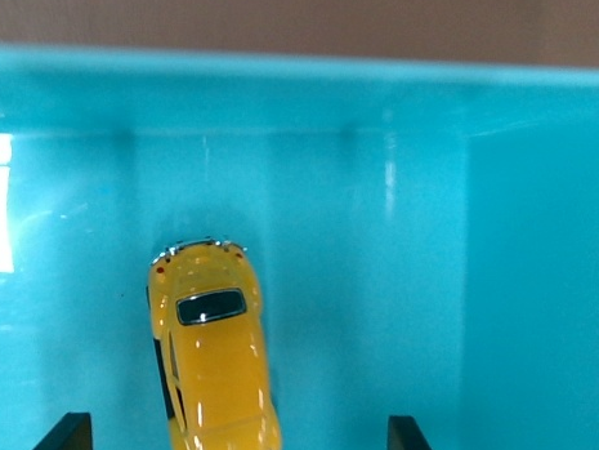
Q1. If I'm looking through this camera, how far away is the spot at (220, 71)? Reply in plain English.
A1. Estimated at 12.3 centimeters.

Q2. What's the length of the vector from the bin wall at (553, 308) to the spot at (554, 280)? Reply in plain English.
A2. They're about 1.1 centimeters apart.

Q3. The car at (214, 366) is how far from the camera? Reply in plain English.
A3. 16.1 centimeters from the camera.

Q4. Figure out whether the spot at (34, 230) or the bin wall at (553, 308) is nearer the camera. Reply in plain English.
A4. The spot at (34, 230) is nearer.

